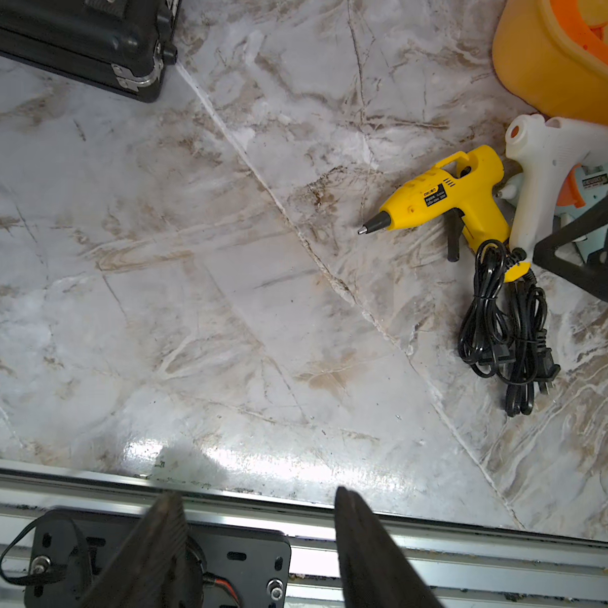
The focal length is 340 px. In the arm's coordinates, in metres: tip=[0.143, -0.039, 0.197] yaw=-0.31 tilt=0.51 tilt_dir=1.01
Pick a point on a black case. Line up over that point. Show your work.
Black case: pixel (103, 43)
Spot straight below the gripper: (229, 388)
Offset right in the picture ≈ -0.084 m
Offset up in the picture ≈ 0.221 m
Picture right, in the arm's axes = (cos(yaw), sin(yaw)) = (cos(-0.31), sin(-0.31)) = (0.952, -0.305)
Picture up, in the arm's axes = (-sin(yaw), cos(yaw)) = (0.305, 0.952)
Move = offset right * picture right + offset up * picture up = -0.084 * (0.952, -0.305) + 0.221 * (0.305, 0.952) = (-0.013, 0.236) m
New position = tip + move = (0.143, -0.039) + (-0.013, 0.236) = (0.130, 0.197) m
Length of the move = sqrt((-0.013)^2 + 0.236^2) = 0.236 m
Lined up before moving (within 0.02 m)? 0.236 >= 0.02, so no
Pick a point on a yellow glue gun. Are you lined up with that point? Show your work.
Yellow glue gun: pixel (437, 193)
Spot straight below the gripper: (229, 388)
Offset right in the picture ≈ 0.168 m
Offset up in the picture ≈ 0.150 m
Picture right, in the arm's axes = (cos(yaw), sin(yaw)) = (cos(-0.31), sin(-0.31)) = (0.952, -0.305)
Picture up, in the arm's axes = (-sin(yaw), cos(yaw)) = (0.305, 0.952)
Move = offset right * picture right + offset up * picture up = 0.168 * (0.952, -0.305) + 0.150 * (0.305, 0.952) = (0.206, 0.092) m
New position = tip + move = (0.143, -0.039) + (0.206, 0.092) = (0.349, 0.053) m
Length of the move = sqrt(0.206^2 + 0.092^2) = 0.226 m
Lined up (within 0.02 m)? 0.226 >= 0.02, so no
